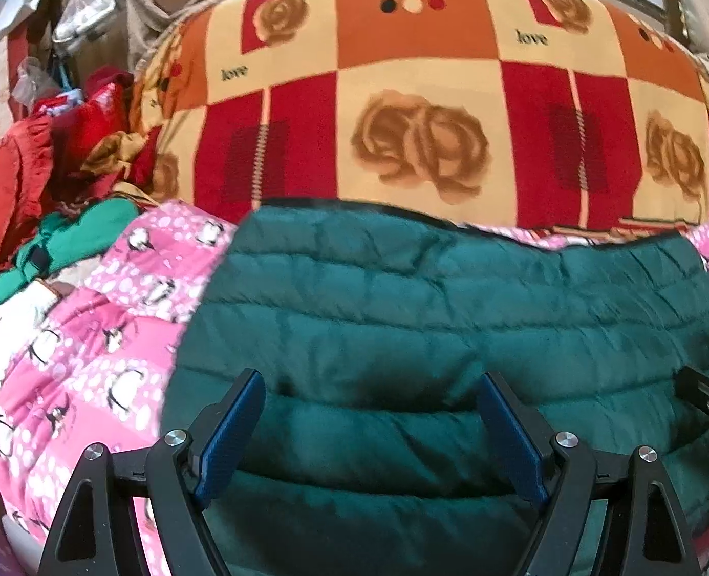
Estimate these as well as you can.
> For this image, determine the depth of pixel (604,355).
Around 4.7 in.
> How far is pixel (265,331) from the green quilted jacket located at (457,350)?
Around 3.7 in.
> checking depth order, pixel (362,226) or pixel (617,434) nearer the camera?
Pixel (617,434).
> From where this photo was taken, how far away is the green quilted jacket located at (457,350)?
Around 5.5 in.
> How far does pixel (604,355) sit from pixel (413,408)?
Around 4.0 in.
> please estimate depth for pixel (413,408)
Around 5.0 in.
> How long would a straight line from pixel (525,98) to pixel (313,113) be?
Around 13.2 in.
